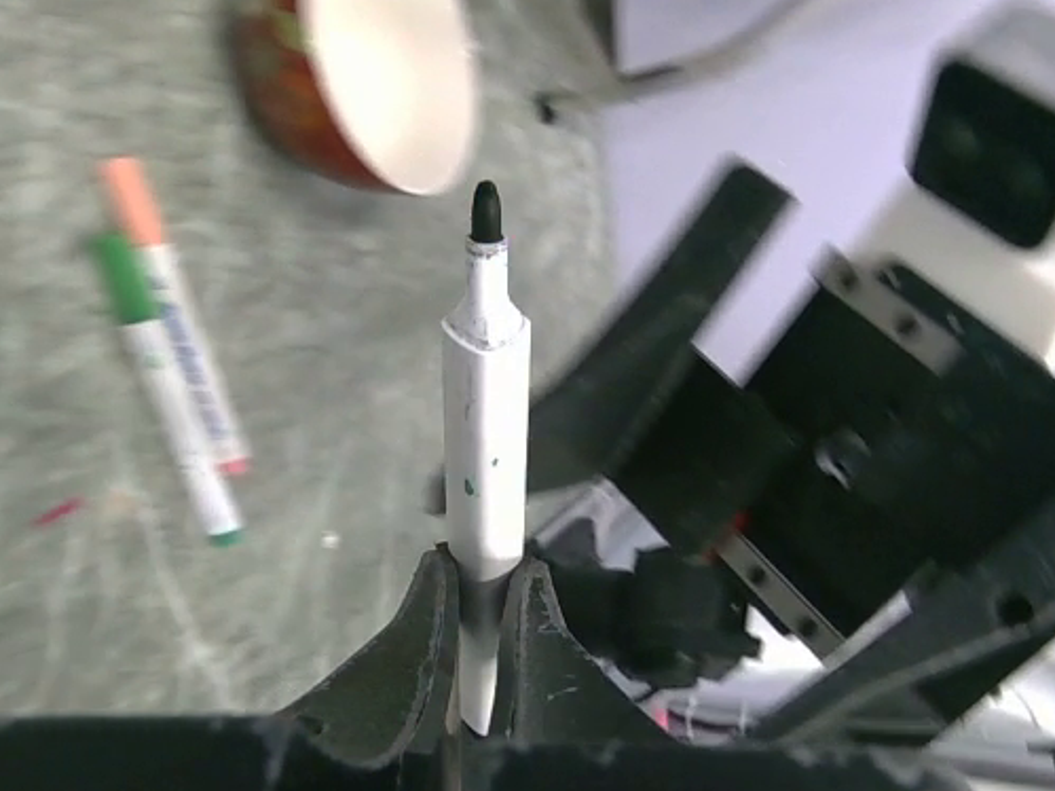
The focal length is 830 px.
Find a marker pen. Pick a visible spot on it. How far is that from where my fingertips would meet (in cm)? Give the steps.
Where the fingertips would meet: at (496, 575), depth ≈ 14.9 cm
Marker pen: at (136, 311), depth ≈ 29.2 cm
Ahead = object depth - fingertip depth = 29.2 - 14.9 = 14.3 cm
Right of the fingertips ≈ -13.4 cm
Down from the fingertips ≈ -7.6 cm
Total distance = √(ahead² + right² + down²) = √(14.3² + (-13.4)² + (-7.6)²) = 21.0 cm
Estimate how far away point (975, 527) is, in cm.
19.8
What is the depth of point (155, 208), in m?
0.31
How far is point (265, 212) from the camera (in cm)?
35.5
